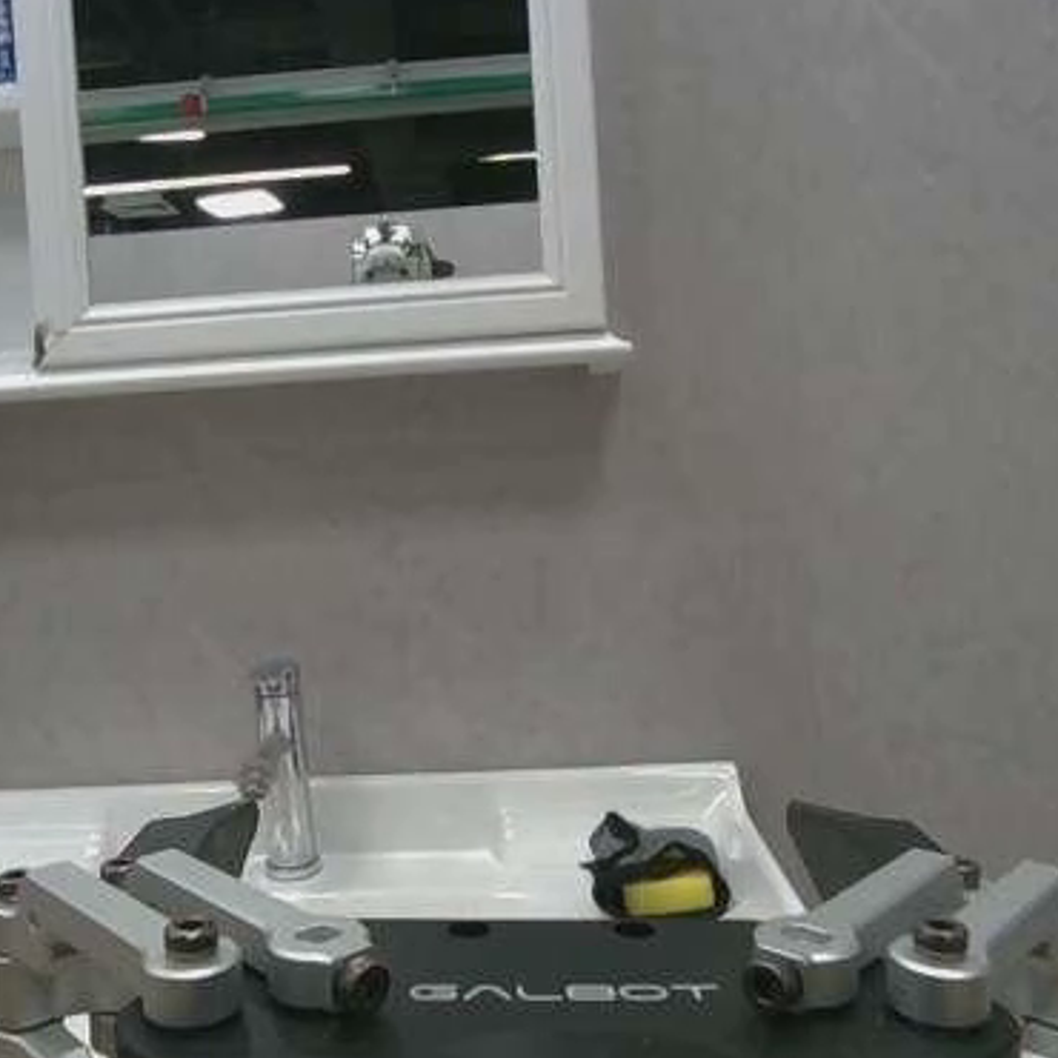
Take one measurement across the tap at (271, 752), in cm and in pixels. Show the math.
Physical size ~ 19.6 cm
Opposite edges: (261, 663), (287, 879)
Size in the image = sqrt((287 - 261)**2 + (879 - 663)**2) = 218 px
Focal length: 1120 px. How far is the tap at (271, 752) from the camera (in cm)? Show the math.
Depth = focal length * physical size / size in the image = 1120 * 19.6 / 218 = 100.7 cm
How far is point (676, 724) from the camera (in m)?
1.048
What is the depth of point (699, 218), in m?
1.014
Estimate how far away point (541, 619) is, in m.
1.047
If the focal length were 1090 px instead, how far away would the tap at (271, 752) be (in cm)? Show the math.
Depth = focal length * physical size / size in the image = 1090 * 19.6 / 218 = 98.0 cm
